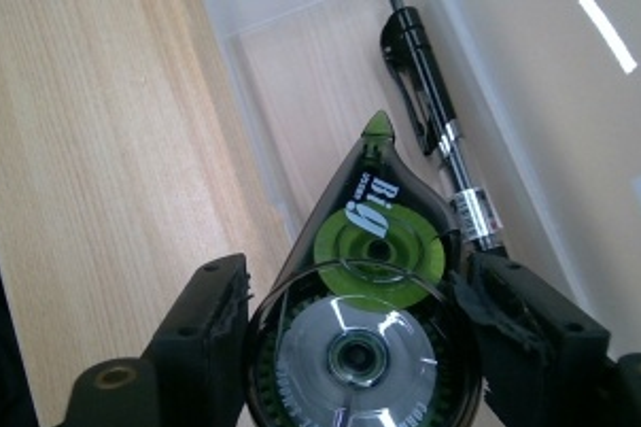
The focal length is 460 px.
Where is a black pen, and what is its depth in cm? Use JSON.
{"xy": [406, 52], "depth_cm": 15.5}
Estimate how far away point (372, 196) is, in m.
0.095
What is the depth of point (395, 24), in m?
0.155
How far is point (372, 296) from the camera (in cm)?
8.7
